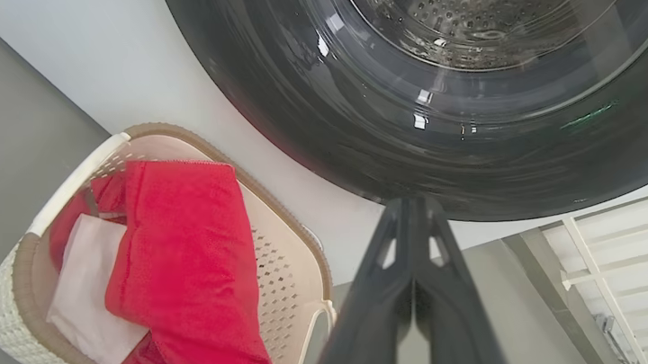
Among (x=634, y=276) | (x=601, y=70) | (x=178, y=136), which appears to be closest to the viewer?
(x=601, y=70)

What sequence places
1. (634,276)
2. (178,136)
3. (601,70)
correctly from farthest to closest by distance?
(634,276) → (178,136) → (601,70)

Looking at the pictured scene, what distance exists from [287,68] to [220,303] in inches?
8.48

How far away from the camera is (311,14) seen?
1.233ft

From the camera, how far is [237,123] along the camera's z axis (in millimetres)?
483

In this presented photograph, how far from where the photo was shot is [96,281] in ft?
1.428

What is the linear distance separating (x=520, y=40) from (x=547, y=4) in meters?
0.039

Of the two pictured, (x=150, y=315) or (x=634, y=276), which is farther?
(x=634, y=276)

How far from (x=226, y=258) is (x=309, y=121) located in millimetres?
150

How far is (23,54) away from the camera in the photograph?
1.658ft

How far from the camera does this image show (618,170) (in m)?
0.347

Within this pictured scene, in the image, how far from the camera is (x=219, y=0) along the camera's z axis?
0.355m

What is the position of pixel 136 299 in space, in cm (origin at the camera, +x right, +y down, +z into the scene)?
(-15.5, 9.8, 41.8)

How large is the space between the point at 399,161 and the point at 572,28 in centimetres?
19.4

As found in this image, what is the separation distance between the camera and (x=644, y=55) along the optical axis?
0.300 m

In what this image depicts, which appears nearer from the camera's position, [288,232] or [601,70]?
[601,70]

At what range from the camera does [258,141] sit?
0.494 m

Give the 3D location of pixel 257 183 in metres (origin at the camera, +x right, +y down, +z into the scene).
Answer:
(-0.073, 0.001, 0.527)

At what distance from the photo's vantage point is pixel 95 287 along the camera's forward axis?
0.433m

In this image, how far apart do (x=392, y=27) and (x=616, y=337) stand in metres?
1.895

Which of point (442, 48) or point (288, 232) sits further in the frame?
point (288, 232)

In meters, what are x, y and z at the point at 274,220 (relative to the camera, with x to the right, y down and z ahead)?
(-0.055, 0.044, 0.543)

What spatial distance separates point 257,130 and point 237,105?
3.2 cm
